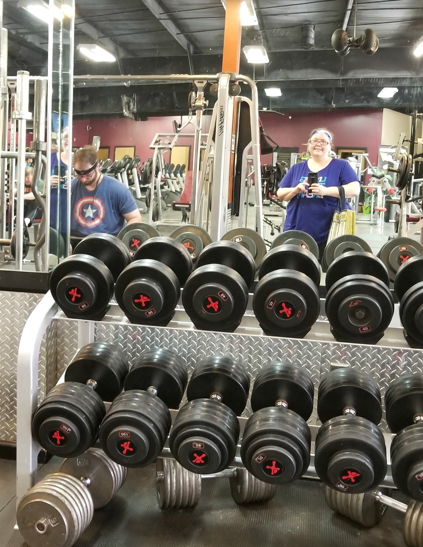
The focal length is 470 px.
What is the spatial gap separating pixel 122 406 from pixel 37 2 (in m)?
3.07

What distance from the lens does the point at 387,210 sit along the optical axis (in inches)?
147

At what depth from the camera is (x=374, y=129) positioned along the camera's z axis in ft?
11.8

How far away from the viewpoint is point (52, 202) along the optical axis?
6.73ft

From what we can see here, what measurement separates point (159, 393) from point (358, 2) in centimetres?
358

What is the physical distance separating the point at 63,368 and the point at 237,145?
2.09 metres

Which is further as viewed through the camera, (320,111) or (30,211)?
(320,111)

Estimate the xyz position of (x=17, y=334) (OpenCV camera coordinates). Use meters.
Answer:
(-0.86, 0.27, 2.09)

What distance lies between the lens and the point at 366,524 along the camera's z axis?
1694mm

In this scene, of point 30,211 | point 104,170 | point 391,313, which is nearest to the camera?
point 391,313

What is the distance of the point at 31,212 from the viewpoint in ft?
8.60

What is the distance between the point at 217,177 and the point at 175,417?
5.45ft

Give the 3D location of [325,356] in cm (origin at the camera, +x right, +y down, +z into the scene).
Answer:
(49, 36, 204)

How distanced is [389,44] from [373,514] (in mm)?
3360

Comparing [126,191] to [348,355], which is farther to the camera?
[126,191]

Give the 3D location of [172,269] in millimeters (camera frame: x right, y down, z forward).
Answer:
(-135, -13, 1654)

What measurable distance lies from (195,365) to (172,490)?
0.57 m

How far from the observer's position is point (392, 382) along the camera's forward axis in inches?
77.4

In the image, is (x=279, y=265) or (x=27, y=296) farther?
(x=27, y=296)

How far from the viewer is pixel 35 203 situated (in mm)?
2445

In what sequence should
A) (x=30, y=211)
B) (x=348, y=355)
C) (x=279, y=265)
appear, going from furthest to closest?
1. (x=30, y=211)
2. (x=348, y=355)
3. (x=279, y=265)

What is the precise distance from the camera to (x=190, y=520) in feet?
5.59

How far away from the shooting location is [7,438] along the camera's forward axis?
2.12m
